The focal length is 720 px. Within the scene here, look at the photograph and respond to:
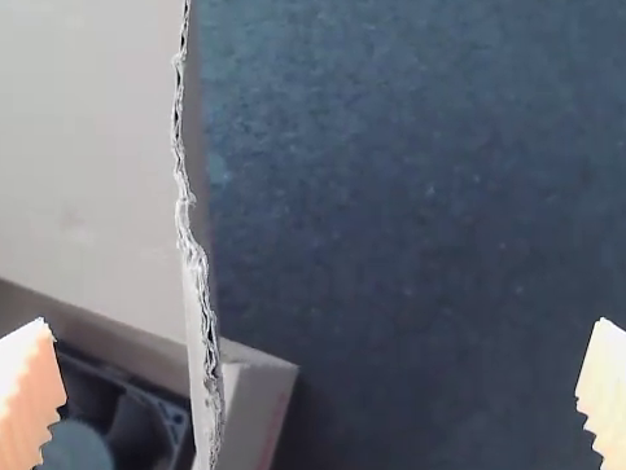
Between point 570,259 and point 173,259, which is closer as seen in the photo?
point 173,259

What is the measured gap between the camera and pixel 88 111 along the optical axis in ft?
0.607

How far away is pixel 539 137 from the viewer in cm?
30.5

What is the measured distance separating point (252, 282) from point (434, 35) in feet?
0.473

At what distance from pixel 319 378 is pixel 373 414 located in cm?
2.8

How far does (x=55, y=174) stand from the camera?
203 mm

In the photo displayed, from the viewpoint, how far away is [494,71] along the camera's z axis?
315mm

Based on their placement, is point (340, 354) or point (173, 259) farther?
point (340, 354)

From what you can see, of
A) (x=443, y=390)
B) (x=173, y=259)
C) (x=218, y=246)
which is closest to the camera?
(x=173, y=259)

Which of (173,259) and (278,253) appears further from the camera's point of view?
(278,253)

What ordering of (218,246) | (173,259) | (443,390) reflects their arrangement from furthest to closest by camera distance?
(218,246)
(443,390)
(173,259)

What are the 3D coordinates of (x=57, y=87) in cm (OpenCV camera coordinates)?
(-7.1, -4.1, 18.4)

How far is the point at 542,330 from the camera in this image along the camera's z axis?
287 mm

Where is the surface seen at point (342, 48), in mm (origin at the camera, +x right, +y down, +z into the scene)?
(14, -89, 332)

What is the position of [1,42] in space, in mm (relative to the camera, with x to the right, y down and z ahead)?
(-90, -56, 182)

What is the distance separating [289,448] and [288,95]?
0.162 metres

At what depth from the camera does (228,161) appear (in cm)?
33.0

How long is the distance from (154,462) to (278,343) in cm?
7.6

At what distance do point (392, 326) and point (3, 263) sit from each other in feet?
0.529

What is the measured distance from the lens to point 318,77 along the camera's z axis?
33.1 centimetres

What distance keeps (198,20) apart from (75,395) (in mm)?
197

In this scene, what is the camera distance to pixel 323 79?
33.0cm

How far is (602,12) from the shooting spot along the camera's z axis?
31.1 cm
